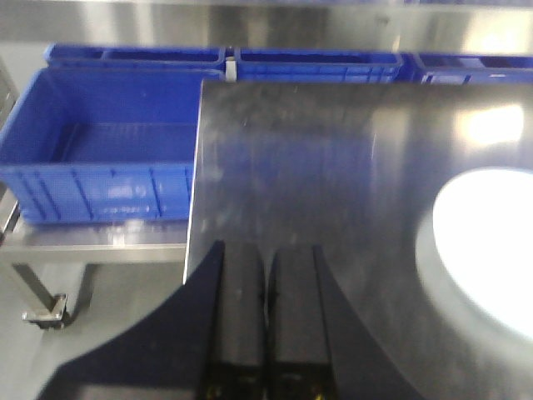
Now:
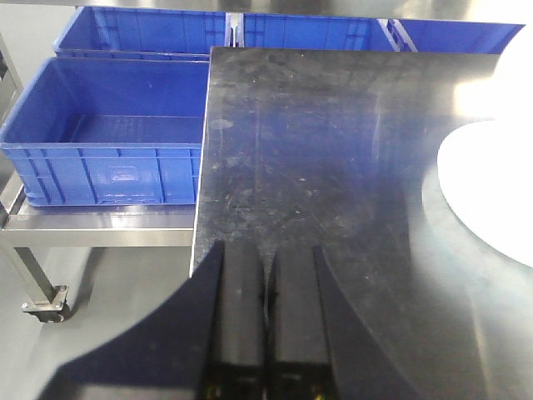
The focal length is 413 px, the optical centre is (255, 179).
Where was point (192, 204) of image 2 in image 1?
[186, 220]
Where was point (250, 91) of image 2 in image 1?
[242, 132]
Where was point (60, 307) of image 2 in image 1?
[60, 317]
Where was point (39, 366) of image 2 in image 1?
[41, 373]
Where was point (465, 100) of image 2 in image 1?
[461, 139]
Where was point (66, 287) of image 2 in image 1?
[65, 296]
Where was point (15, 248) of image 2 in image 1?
[13, 265]
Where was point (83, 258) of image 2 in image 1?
[82, 263]
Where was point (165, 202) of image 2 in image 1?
[160, 217]
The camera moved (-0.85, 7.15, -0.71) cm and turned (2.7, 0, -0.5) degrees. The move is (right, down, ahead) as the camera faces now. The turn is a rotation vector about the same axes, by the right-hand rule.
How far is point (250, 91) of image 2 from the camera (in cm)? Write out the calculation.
Match in image 1: (242, 132)
Lens distortion: small
With the camera's turn undone = (242, 132) rotated by (-2.7, 0, 0.5) degrees = (242, 152)
Parallax in y = 152 − 91 = 61 px
Pixels from centre = 152 − 179 = -27 px
Depth = (focal length × move down − pixels from centre × move ahead) ÷ parallax = (413 × 7.15 − (-27) × (-0.71)) ÷ 61 = (2952.95 − 19.17) ÷ 61 = 2933.78 ÷ 61 = 48.1 cm
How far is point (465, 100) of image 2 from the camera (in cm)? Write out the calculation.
Match in image 1: (461, 139)
Lens distortion: small
With the camera's turn undone = (461, 139) rotated by (-2.7, 0, 0.5) degrees = (461, 160)
Parallax in y = 160 − 100 = 60 px
Pixels from centre = 160 − 179 = -19 px
Depth = (focal length × move down − pixels from centre × move ahead) ÷ parallax = (413 × 7.15 − (-19) × (-0.71)) ÷ 60 = (2952.95 − 13.49) ÷ 60 = 2939.46 ÷ 60 = 49.0 cm
